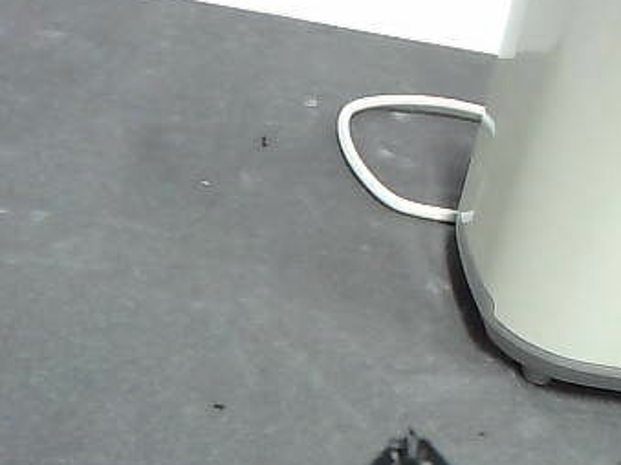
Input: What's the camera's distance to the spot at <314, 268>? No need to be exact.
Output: Looks like 410 millimeters.
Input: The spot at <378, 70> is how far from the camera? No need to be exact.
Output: It's roughly 690 millimeters from the lens.
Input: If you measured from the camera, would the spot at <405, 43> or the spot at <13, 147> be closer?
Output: Looks like the spot at <13, 147>.
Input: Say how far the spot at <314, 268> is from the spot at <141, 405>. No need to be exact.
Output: ~125 millimeters
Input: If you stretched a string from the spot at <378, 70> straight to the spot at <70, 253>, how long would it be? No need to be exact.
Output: Best guess: 366 millimeters.
